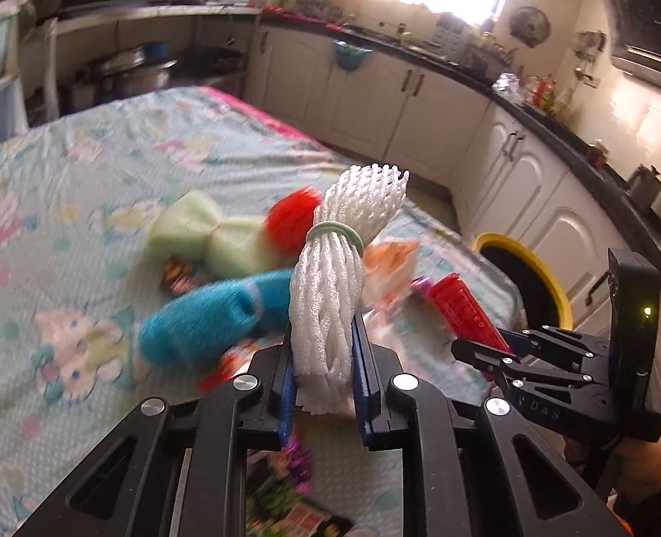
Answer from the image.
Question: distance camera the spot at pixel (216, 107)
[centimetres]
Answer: ~50.4 centimetres

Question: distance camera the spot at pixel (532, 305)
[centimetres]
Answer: ~55.9 centimetres

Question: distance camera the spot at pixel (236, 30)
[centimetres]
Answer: ~114.9 centimetres

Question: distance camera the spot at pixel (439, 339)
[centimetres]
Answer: ~28.4 centimetres

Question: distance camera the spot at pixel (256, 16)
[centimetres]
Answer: ~107.8 centimetres

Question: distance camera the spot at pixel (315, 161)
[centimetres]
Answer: ~45.0 centimetres

